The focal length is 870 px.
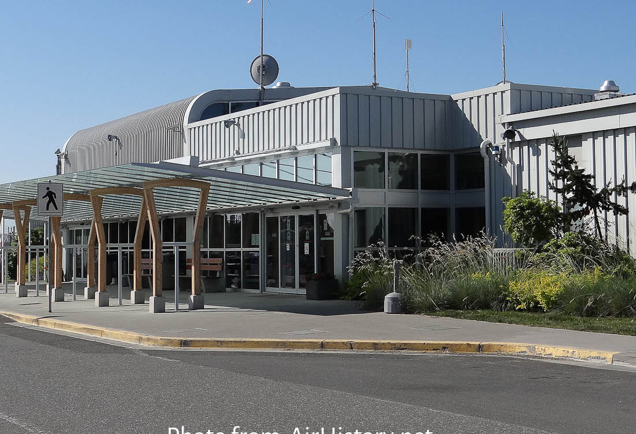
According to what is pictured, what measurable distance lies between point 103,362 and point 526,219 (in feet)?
37.8

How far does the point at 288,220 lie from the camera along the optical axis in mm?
26556

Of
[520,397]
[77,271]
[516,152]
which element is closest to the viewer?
[520,397]

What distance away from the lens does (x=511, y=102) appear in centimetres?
2460

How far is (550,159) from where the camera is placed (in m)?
23.1

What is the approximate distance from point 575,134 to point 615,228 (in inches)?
110

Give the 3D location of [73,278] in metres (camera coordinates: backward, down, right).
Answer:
(-26.29, 1.86, -7.39)

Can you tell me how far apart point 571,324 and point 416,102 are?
11.7 m

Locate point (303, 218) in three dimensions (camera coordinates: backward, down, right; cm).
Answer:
(-2589, 4, -44)

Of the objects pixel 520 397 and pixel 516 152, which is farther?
pixel 516 152

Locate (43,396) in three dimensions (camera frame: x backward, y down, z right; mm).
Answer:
(-9142, 1879, -2876)

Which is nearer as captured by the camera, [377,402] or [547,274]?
[377,402]

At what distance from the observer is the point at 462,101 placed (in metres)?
26.1

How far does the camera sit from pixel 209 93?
35887 millimetres

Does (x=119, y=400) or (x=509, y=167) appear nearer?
(x=119, y=400)

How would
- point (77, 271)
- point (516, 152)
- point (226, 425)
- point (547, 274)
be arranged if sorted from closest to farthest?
point (226, 425), point (547, 274), point (516, 152), point (77, 271)

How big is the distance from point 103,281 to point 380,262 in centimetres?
744

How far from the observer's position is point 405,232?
2568 cm

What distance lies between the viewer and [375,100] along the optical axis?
2536cm

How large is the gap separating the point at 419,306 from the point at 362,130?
7596mm

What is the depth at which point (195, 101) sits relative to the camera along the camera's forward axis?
35.2 metres

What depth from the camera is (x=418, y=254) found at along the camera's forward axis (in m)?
22.6

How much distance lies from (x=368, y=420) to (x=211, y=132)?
2439 cm
